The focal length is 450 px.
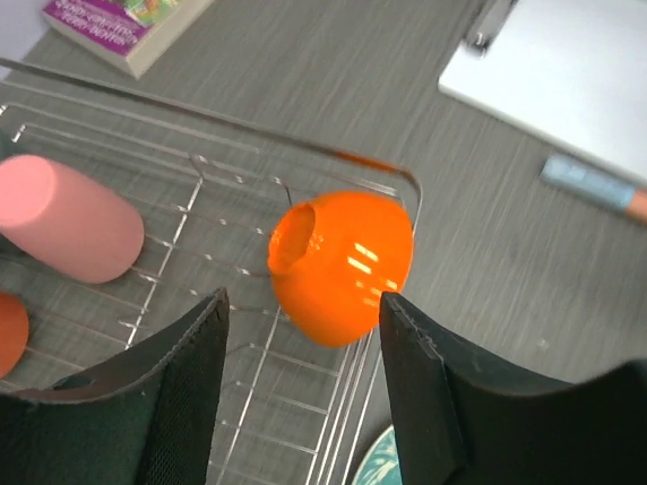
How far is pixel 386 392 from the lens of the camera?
369mm

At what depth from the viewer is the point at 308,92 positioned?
463 mm

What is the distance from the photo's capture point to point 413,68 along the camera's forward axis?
47.2 cm

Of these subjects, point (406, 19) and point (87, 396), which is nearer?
point (87, 396)

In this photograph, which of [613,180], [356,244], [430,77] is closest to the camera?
[356,244]

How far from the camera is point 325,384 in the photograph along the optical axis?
0.372 meters

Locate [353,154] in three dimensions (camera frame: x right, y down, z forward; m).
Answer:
(0.027, -0.080, 0.404)

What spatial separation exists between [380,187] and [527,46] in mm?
231

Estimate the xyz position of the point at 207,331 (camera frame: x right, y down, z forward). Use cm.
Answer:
(-3.0, 2.3, 11.3)

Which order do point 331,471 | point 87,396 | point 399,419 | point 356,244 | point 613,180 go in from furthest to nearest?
point 613,180 → point 331,471 → point 356,244 → point 399,419 → point 87,396

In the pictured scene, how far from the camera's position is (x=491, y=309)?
391 mm

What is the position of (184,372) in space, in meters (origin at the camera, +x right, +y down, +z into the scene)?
(-0.029, 0.027, 0.092)

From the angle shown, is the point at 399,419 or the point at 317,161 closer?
the point at 399,419

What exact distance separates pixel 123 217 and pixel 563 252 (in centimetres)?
38.4

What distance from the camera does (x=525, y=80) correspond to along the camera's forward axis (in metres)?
0.461

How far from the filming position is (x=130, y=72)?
0.466 m

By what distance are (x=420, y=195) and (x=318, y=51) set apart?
0.198 m

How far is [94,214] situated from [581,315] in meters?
0.408

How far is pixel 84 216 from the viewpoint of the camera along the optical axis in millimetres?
311

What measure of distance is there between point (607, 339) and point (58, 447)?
436 millimetres

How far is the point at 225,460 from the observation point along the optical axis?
1.150 ft

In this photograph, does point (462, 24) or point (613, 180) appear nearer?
point (613, 180)

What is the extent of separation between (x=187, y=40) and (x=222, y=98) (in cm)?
8.9
